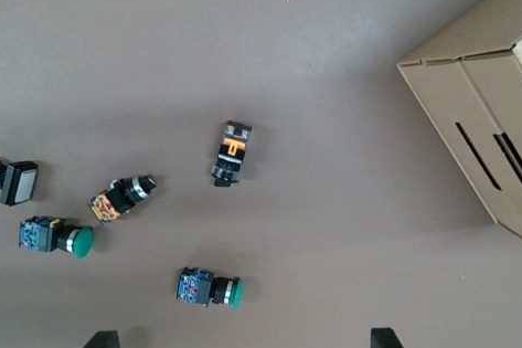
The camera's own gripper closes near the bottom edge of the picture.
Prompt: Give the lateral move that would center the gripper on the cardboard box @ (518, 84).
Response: 17.1cm right

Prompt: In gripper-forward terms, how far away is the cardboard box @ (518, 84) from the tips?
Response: 12.3cm

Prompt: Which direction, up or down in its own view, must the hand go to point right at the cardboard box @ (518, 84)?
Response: up

